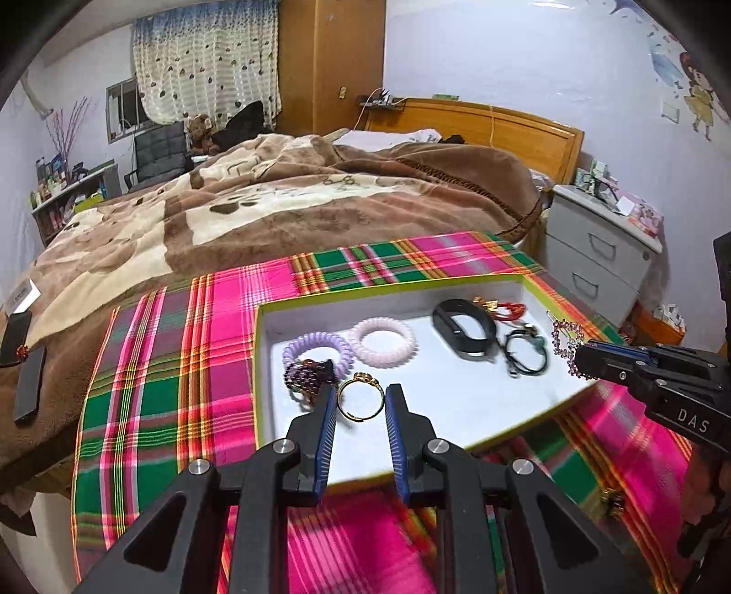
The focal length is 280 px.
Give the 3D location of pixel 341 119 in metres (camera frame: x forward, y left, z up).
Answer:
(1.585, 0.141, 1.389)

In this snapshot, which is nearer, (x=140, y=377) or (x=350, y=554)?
(x=350, y=554)

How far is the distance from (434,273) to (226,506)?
0.312 metres

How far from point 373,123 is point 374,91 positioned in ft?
0.832

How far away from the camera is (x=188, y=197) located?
696 mm

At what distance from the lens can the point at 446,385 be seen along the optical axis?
0.203m

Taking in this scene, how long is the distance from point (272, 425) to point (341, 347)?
8.1 centimetres

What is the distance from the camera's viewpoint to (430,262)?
34.8 centimetres

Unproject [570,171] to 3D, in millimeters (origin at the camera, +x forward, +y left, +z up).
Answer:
(804, -868, 617)

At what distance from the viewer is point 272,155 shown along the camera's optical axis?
102.9 cm

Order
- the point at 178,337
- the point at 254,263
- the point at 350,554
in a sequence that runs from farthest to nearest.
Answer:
the point at 254,263 → the point at 178,337 → the point at 350,554

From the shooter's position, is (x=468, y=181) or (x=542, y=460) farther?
(x=468, y=181)

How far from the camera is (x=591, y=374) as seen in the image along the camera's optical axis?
0.433ft

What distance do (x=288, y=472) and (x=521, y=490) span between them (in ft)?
0.207

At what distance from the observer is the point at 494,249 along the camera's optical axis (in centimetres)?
39.4

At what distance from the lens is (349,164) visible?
0.986m

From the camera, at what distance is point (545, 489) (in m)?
0.051

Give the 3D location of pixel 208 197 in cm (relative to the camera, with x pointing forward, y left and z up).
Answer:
(71.1, 47.4, 37.7)

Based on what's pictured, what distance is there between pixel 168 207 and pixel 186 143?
5.368ft

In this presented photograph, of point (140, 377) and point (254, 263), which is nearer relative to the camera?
point (140, 377)

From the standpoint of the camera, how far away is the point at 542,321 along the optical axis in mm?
258

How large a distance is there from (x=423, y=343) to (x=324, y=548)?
175mm

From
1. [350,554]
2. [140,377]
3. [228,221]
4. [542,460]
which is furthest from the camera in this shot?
[228,221]
